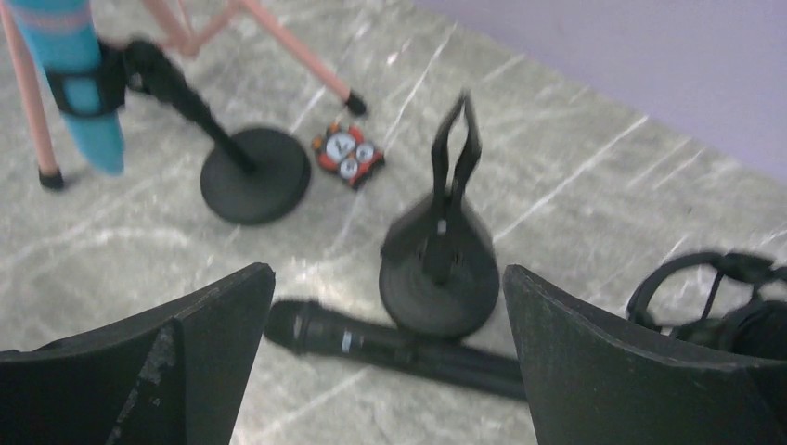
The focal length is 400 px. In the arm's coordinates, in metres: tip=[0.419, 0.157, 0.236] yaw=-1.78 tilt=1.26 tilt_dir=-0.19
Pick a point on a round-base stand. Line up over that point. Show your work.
Round-base stand: at (255, 197)
Spot straight below the gripper: (412, 334)
Error right in the picture ≈ -0.157 m
Error up in the picture ≈ 0.135 m
Picture right, in the arm's axes = (cos(yaw), sin(yaw)) = (cos(-1.78), sin(-1.78)) = (-0.208, -0.978)
Picture up, in the arm's axes = (-sin(yaw), cos(yaw)) = (0.978, -0.208)
Move = error right × picture right + error up × picture up = -0.157 × (-0.208, -0.978) + 0.135 × (0.978, -0.208) = (0.165, 0.125) m
New position = tip + move = (0.419, 0.157) + (0.165, 0.125) = (0.584, 0.282) m
Length of the move = √(0.165² + 0.125²) = 0.207 m
Lined up already (within 0.02 m)? 0.207 ≥ 0.02, so no
